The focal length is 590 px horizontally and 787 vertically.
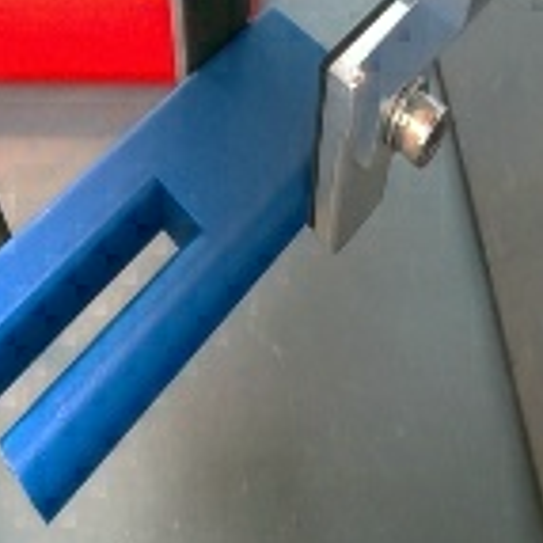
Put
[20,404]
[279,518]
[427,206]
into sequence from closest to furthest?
1. [279,518]
2. [20,404]
3. [427,206]

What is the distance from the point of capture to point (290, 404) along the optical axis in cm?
22.7

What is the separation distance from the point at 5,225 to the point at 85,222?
15.6cm

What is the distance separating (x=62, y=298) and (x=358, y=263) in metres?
0.159

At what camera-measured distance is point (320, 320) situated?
0.801 feet

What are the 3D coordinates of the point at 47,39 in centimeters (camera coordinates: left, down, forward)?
(11.5, -8.9, 29.7)

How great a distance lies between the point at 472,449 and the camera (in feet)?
0.716

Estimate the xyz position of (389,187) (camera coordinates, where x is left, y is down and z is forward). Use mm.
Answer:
(-54, -29, 276)

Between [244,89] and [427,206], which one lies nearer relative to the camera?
[244,89]

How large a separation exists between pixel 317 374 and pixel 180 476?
0.060 m

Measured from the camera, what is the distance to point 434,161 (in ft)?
0.929

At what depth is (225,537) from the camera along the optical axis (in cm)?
20.5

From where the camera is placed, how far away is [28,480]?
4.01 inches

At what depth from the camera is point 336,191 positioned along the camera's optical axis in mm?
120

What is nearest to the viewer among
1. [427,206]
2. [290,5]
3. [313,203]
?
[313,203]

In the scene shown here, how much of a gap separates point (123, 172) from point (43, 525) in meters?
0.125

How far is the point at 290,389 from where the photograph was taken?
0.756ft

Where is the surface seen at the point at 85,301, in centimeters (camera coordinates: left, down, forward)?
(4.0, 0.5, 12.5)

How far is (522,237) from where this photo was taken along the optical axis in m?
0.236

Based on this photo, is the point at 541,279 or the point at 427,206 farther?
the point at 427,206

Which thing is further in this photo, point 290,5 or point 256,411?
point 290,5

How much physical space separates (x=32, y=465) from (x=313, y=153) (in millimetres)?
69

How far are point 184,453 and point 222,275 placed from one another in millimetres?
113
